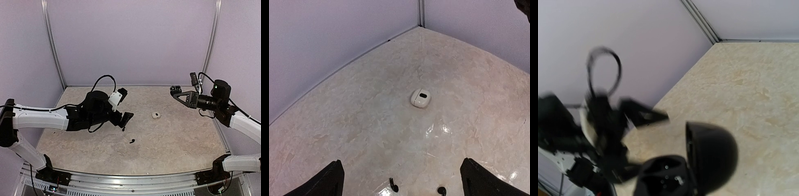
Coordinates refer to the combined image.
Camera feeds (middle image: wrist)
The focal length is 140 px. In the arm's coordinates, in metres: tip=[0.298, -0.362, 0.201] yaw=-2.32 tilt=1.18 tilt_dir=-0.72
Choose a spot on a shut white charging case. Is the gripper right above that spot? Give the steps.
Shut white charging case: pixel (420, 97)
Where the gripper would land: (411, 190)
Error right in the image: about 0.037 m
Error up in the image: about 0.211 m
Image right, in the arm's axes = (cos(yaw), sin(yaw)) = (cos(-2.32), sin(-2.32)) = (-0.681, -0.732)
Image up, in the arm's axes = (-sin(yaw), cos(yaw)) = (0.732, -0.681)
Move = error right * image right + error up * image up = 0.037 * (-0.681, -0.732) + 0.211 * (0.732, -0.681) = (0.129, -0.171) m
New position = tip + move = (0.298, -0.362) + (0.129, -0.171) = (0.427, -0.533) m
Distance to move = sqrt(0.129^2 + (-0.171)^2) = 0.214 m
Lined up (within 0.02 m)? 0.214 >= 0.02, so no
